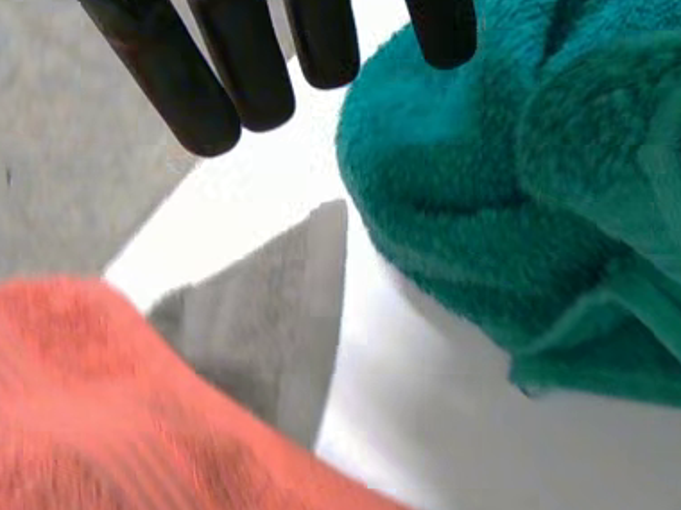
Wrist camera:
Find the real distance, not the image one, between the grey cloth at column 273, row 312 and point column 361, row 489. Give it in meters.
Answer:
0.122 meters
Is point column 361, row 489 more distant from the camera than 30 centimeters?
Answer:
No
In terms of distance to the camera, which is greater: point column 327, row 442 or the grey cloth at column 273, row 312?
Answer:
The grey cloth at column 273, row 312
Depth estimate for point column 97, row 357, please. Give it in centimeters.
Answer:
26.8 centimeters
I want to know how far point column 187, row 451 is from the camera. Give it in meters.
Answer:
0.228 meters
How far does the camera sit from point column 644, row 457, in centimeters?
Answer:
16.5 centimeters
